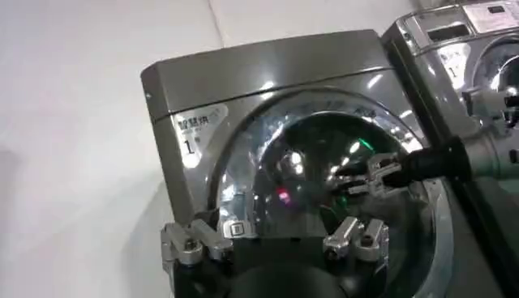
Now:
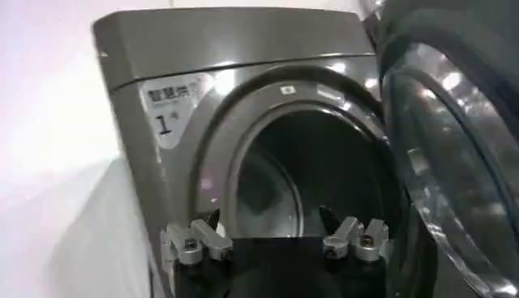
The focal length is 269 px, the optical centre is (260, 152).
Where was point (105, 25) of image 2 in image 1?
[149, 74]
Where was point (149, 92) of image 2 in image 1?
[178, 123]
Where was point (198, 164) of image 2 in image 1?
[214, 178]
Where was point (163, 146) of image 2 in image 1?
[188, 166]
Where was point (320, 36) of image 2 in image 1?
[332, 58]
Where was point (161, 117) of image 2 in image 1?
[187, 142]
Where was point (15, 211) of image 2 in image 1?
[101, 209]
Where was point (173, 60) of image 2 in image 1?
[198, 95]
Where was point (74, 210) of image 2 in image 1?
[140, 210]
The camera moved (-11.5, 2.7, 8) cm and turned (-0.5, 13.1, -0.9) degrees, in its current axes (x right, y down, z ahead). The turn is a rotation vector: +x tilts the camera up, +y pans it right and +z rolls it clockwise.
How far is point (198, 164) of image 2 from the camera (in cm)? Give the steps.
In image 1: (214, 178)
Lens distortion: small
Corrected for the turn = (214, 178) rotated by (0.5, -13.1, 0.9) degrees = (147, 176)
Shift in x = 147 − 198 = -51 px
Pixels from centre = 147 − 260 = -113 px
Depth = (focal length × move right − pixels from centre × move ahead) / shift = (269 × (-11.5) − (-113) × 8) / (-51) = (-3093.5 − (-904)) / (-51) = -2189.5 / (-51) = 42.9 cm
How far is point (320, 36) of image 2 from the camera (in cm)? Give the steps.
In image 1: (332, 58)
Lens distortion: small
Corrected for the turn = (332, 58) rotated by (0.5, -13.1, 0.9) degrees = (270, 59)
Shift in x = 270 − 320 = -50 px
Pixels from centre = 270 − 260 = 10 px
Depth = (focal length × move right − pixels from centre × move ahead) / shift = (269 × (-11.5) − 10 × 8) / (-50) = (-3093.5 − 80) / (-50) = -3173.5 / (-50) = 63.5 cm
